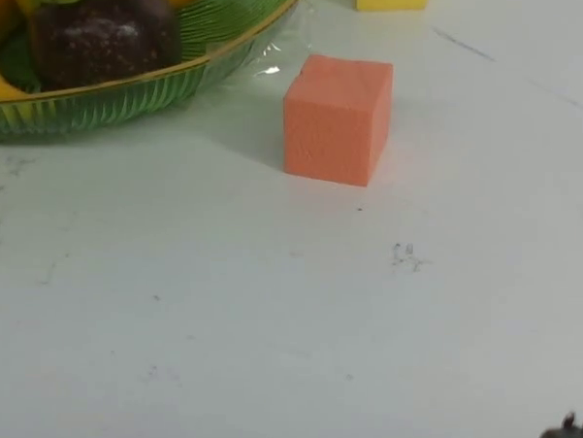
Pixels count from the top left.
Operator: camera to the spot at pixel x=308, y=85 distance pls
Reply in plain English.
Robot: 34.0 cm, roughly.
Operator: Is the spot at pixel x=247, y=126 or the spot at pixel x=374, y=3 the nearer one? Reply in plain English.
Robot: the spot at pixel x=247, y=126
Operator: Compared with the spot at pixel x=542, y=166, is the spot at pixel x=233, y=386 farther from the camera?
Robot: no
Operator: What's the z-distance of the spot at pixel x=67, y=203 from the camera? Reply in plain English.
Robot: Maybe 34.5 cm.
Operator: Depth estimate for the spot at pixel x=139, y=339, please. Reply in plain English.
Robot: It's about 28.9 cm away.
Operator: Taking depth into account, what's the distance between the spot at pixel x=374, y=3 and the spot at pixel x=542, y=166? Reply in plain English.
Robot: 14.6 cm
